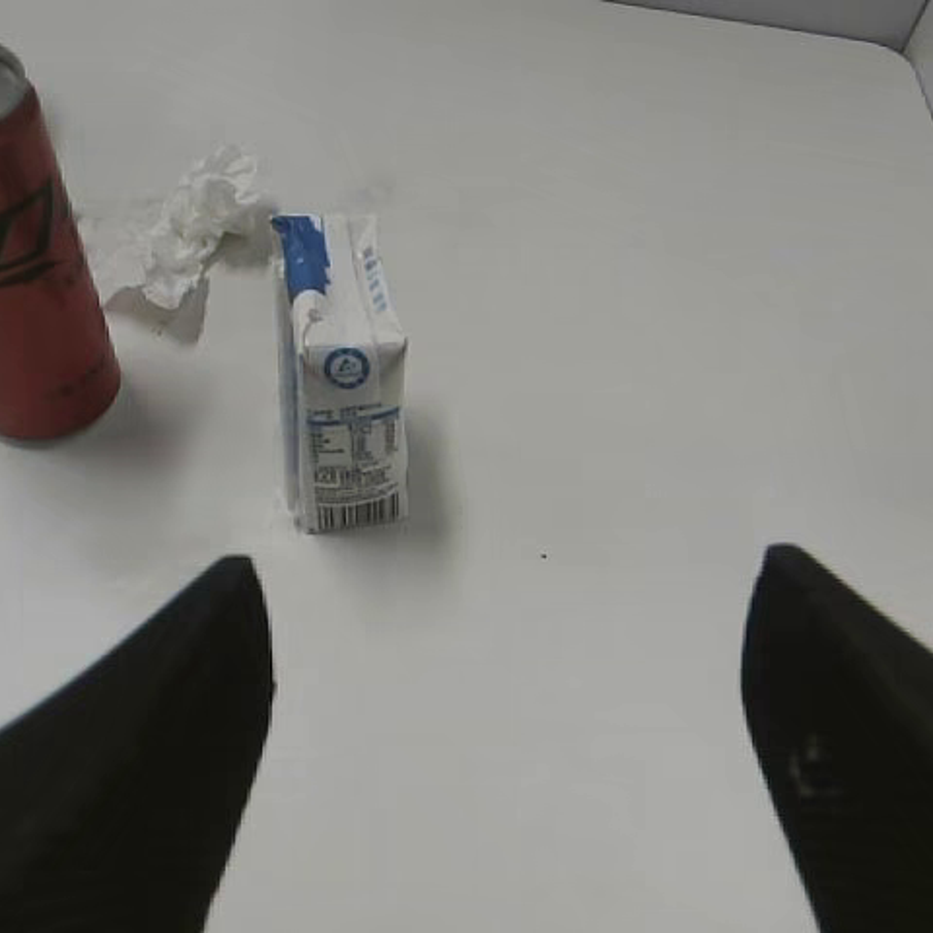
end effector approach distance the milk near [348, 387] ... 17.7 centimeters
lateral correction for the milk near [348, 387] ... left
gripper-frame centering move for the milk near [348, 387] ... left by 4.9 centimeters / down by 3.7 centimeters
